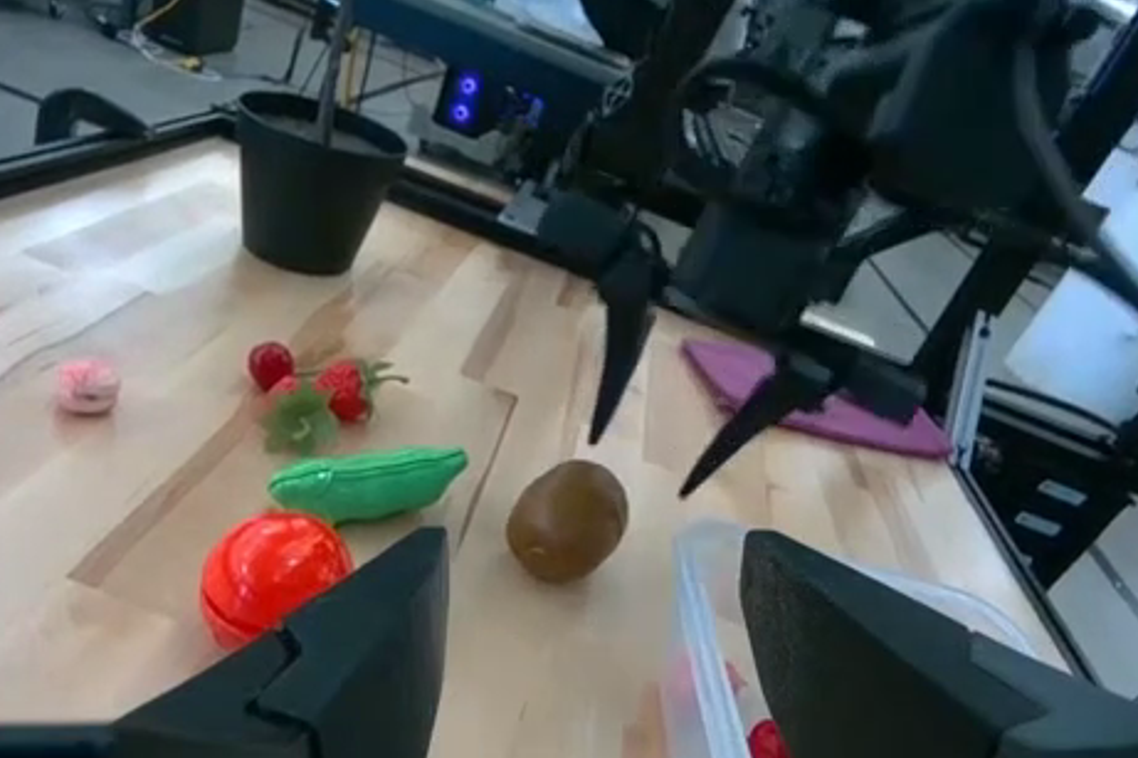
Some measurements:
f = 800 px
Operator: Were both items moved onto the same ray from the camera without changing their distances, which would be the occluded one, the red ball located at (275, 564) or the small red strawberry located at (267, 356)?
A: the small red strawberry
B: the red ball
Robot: A
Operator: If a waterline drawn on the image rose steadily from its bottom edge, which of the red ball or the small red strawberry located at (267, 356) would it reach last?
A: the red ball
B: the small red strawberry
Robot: B
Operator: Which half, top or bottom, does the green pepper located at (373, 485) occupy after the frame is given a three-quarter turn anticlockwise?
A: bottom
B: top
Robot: B
